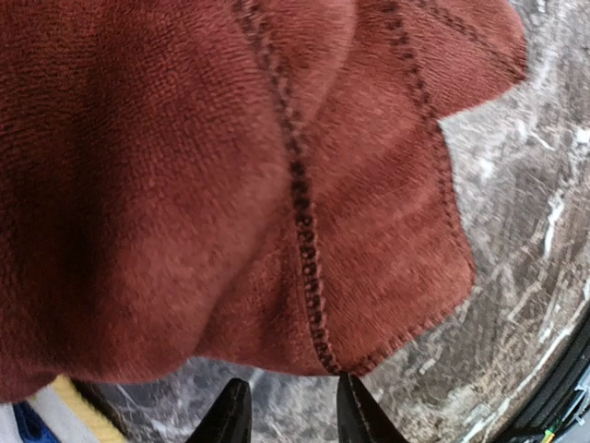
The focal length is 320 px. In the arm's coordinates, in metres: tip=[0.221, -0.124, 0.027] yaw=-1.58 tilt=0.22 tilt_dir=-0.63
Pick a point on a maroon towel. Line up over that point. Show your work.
Maroon towel: pixel (226, 186)
Where the gripper would land: (291, 372)
Error right in the picture ≈ -0.016 m
Error up in the picture ≈ 0.065 m
Picture right, in the arm's axes = (cos(yaw), sin(yaw)) = (cos(-1.58), sin(-1.58)) = (-0.009, -1.000)
Picture up, in the arm's axes = (-sin(yaw), cos(yaw)) = (1.000, -0.009)
Move = error right * picture right + error up * picture up = -0.016 * (-0.009, -1.000) + 0.065 * (1.000, -0.009) = (0.065, 0.015) m
Target = tip + move = (0.221, -0.124) + (0.065, 0.015) = (0.286, -0.109) m
Distance to move = sqrt(0.065^2 + 0.015^2) = 0.067 m
Lined up to begin with (within 0.02 m)? 0.067 >= 0.02, so no
